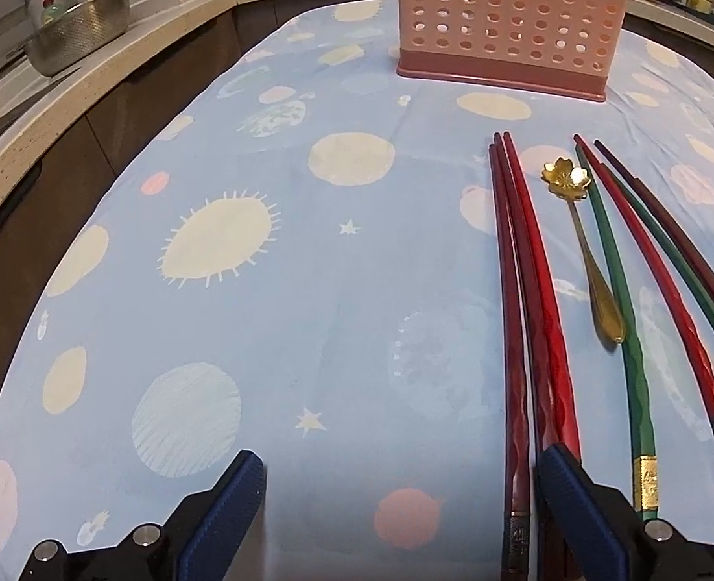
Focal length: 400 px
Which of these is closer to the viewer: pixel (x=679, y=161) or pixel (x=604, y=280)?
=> pixel (x=604, y=280)
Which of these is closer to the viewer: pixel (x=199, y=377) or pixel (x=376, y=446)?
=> pixel (x=376, y=446)
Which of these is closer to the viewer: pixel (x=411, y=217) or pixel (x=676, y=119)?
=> pixel (x=411, y=217)
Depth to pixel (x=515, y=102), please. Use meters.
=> 0.260
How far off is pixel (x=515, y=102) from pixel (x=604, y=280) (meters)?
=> 0.174
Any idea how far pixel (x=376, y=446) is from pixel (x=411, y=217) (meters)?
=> 0.108
